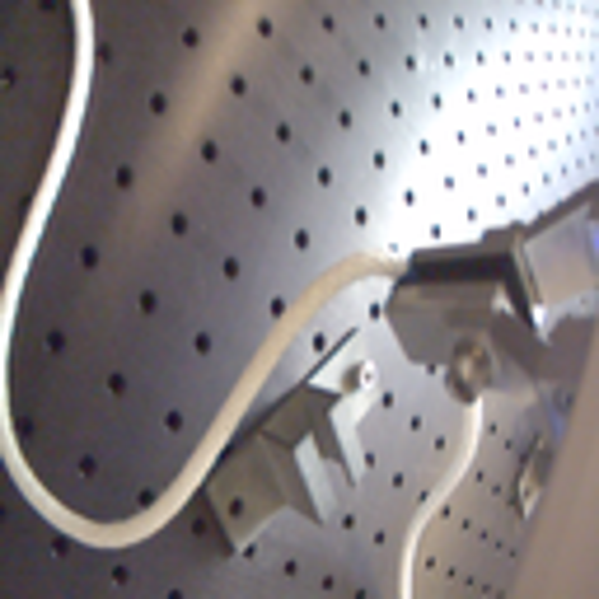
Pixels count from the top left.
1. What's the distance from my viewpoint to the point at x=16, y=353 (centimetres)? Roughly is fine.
The depth is 14 centimetres.
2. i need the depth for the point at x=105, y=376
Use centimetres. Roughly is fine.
Roughly 16 centimetres.
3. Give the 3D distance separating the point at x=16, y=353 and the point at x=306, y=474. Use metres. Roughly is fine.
It's about 0.11 metres.
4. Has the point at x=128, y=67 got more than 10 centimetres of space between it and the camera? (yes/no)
yes
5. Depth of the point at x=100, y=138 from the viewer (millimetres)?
The point at x=100, y=138 sits about 157 millimetres away.
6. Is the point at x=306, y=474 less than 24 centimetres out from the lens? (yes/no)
yes
